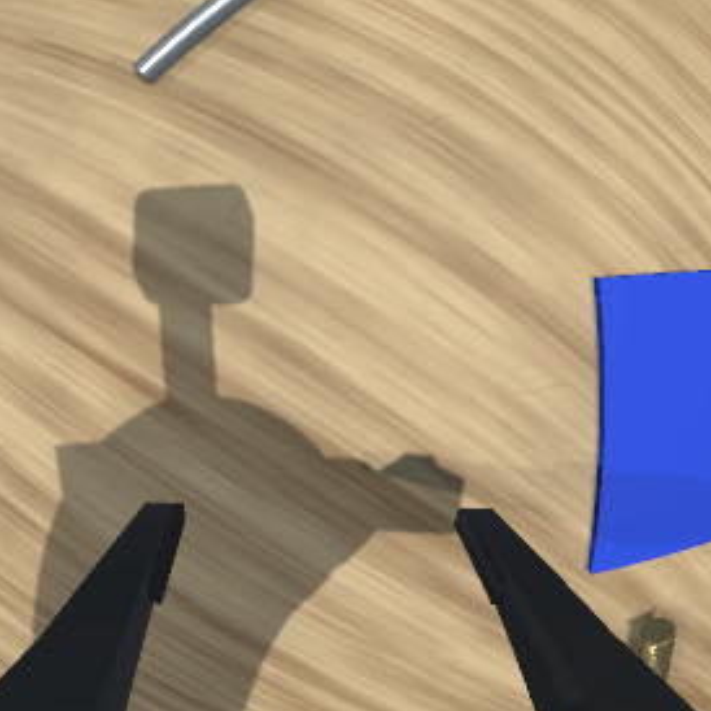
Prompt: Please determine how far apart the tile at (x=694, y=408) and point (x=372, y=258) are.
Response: Just about 12.1 centimetres.

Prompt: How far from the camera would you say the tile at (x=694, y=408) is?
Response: Roughly 14.4 centimetres from the viewpoint.

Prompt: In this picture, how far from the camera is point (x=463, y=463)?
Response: It's roughly 15.0 centimetres from the lens.

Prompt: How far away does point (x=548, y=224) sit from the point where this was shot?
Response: It's about 13.8 centimetres away.

